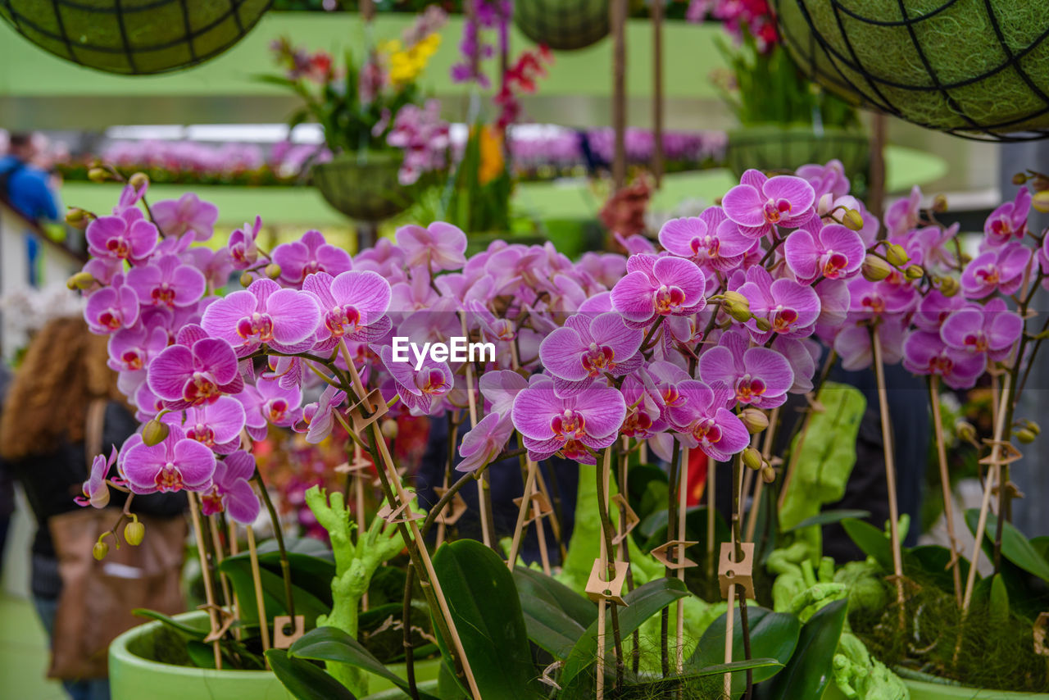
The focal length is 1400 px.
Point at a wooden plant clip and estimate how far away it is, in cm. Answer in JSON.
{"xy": [737, 569], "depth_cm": 102.3}
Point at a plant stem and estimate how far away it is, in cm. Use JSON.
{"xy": [610, 554], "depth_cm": 99.1}
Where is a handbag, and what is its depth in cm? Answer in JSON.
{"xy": [108, 576], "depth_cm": 232.0}
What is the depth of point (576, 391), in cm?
96.6
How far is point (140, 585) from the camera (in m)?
2.32
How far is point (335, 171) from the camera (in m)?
2.41
